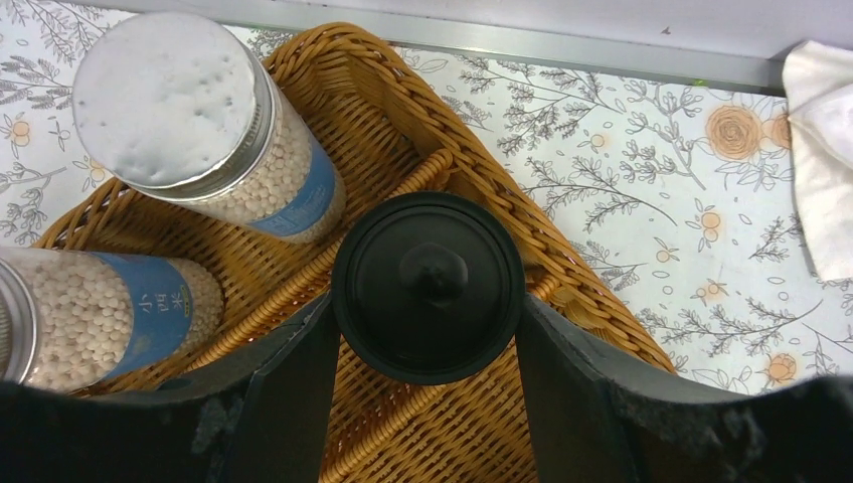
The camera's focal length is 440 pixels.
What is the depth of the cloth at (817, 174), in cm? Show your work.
Actual span ≈ 15.9 cm
Edges: (817, 42), (817, 273)
Span in the image = 273 − 42 = 231 px
Distance = focal length × actual span / span in the image = 440 × 15.9 / 231 = 30.3 cm
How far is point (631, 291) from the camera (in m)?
0.289
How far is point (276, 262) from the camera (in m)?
0.280
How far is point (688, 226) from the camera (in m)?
0.294
